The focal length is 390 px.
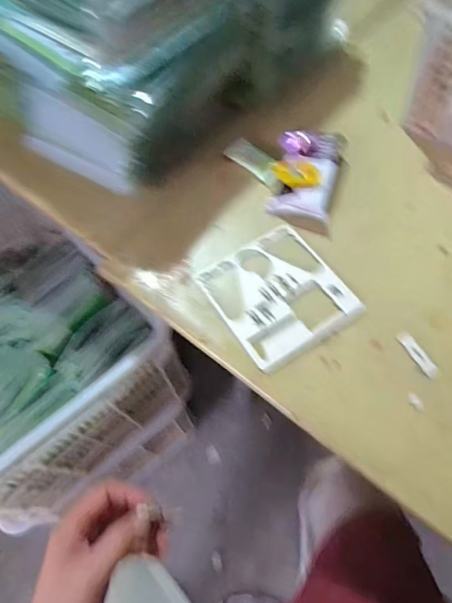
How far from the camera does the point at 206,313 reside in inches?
17.62

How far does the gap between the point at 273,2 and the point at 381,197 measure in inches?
11.23

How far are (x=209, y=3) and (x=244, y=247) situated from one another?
0.283 m

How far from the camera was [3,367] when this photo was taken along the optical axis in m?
0.647

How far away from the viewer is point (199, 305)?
17.79 inches

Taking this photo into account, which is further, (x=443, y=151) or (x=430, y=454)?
(x=443, y=151)

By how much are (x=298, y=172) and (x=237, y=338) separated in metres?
0.235

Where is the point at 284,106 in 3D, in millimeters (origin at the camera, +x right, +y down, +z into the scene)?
(95, -315, 629)

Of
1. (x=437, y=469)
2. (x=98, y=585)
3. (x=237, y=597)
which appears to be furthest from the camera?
(x=237, y=597)

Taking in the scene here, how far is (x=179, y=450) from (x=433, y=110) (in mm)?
969

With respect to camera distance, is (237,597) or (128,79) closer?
(128,79)

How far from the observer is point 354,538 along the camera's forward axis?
521mm

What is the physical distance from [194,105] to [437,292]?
418mm

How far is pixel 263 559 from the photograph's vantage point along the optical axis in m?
0.945

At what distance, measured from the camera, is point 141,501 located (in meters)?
0.357

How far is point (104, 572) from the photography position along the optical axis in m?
0.302

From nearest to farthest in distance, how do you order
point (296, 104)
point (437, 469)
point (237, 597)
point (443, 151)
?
point (437, 469) → point (443, 151) → point (296, 104) → point (237, 597)

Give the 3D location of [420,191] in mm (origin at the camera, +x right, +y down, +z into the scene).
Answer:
(271, -154, 544)

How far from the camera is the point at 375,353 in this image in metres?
0.421

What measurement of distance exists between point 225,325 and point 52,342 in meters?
0.387

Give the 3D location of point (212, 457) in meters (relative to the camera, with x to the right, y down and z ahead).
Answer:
(-0.038, 0.435, 1.085)

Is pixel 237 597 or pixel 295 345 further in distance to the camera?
pixel 237 597

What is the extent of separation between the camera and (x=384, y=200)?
53.3 centimetres
